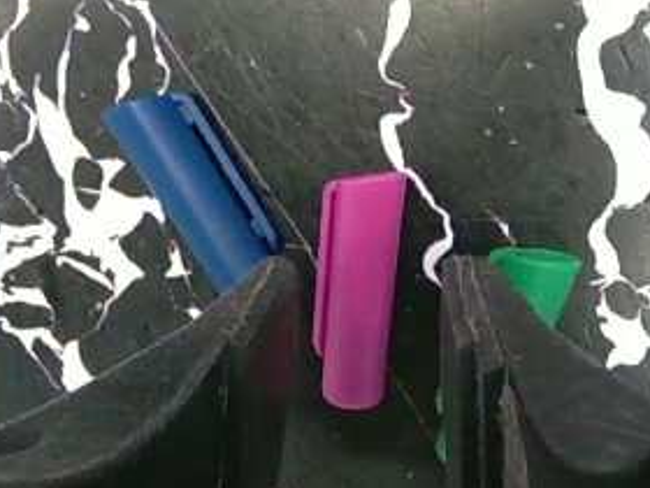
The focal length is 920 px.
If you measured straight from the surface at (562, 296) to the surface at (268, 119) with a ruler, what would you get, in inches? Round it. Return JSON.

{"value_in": 2}

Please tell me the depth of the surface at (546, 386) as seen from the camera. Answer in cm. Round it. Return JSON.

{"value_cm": 9}

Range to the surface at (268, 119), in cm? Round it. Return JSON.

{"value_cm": 16}

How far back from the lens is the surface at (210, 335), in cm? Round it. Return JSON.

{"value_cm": 11}

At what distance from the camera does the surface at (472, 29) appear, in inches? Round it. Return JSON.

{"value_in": 6}

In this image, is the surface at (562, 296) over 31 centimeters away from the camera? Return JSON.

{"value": false}

